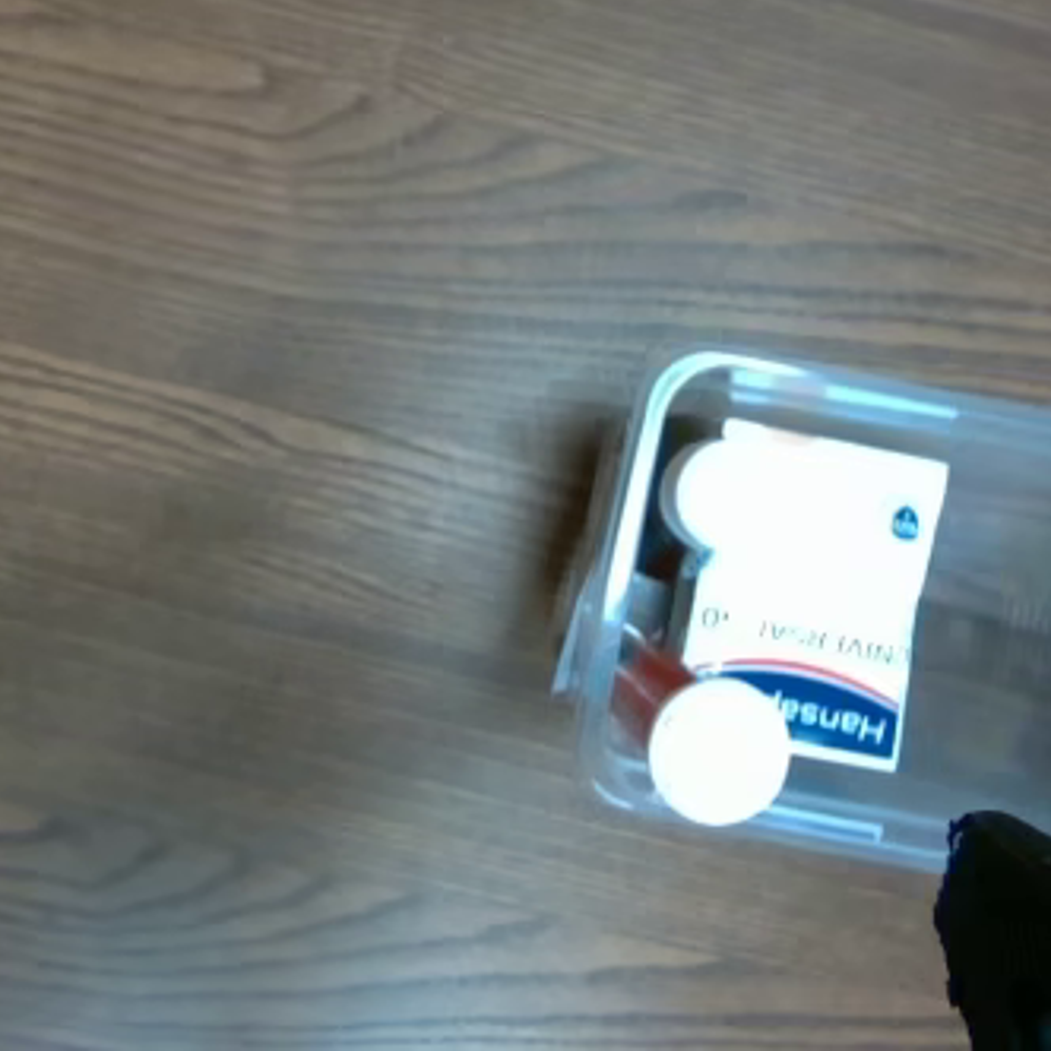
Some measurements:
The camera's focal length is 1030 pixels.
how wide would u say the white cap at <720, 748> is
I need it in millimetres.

33

